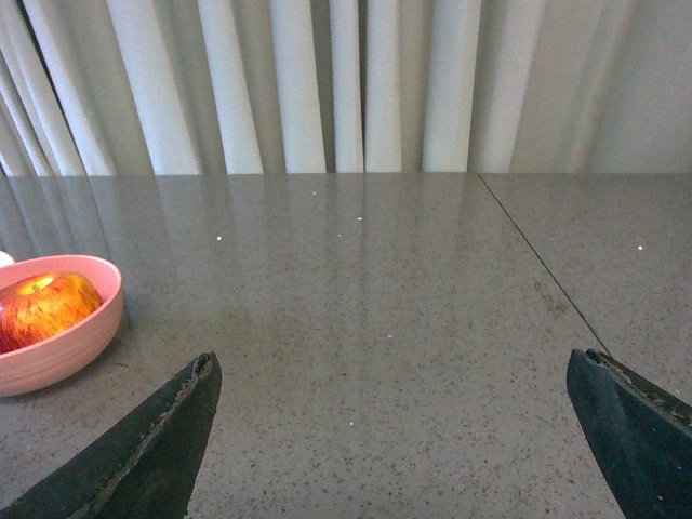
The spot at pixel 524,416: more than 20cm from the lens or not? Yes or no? Yes
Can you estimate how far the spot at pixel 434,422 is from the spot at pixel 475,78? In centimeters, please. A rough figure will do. 57
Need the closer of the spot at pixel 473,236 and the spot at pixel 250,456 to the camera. spot at pixel 250,456
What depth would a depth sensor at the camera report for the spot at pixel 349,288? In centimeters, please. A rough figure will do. 42
